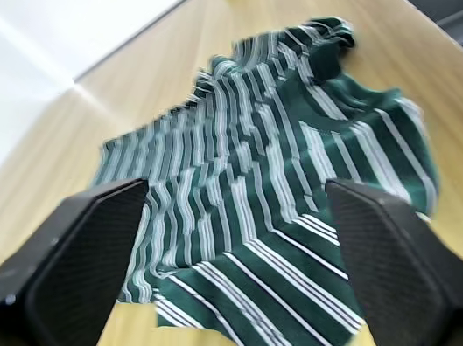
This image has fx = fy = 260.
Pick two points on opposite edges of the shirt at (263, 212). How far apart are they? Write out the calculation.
True span ≈ 25.5 cm
Opposite edges: (148, 303), (409, 100)
Apparent span = √((409 - 148)² + (303 - 100)²) = 331 px
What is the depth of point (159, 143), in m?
0.357
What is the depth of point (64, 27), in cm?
78.7
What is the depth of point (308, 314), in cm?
16.0
